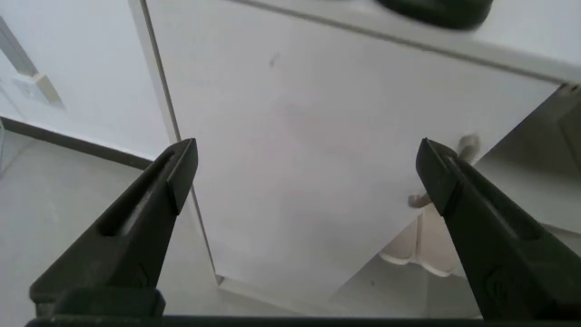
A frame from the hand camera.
the spot at pixel x=500, y=162 distance from lens:
13.0 inches
the spot at pixel x=461, y=216 depth from viewpoint:
3.8 inches
distance camera to the spot at pixel x=35, y=247:
27.8 inches
the spot at pixel x=27, y=250 z distance from camera:
27.6 inches
measured depth of the spot at pixel x=60, y=207:
30.2 inches
